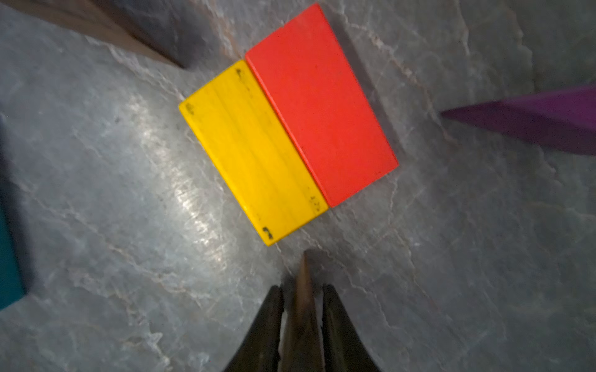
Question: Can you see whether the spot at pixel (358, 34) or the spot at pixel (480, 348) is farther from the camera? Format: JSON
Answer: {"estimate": "spot at pixel (480, 348)"}

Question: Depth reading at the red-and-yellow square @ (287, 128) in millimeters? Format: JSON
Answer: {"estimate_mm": 74}

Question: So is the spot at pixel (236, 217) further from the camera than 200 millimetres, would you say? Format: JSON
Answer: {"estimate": false}

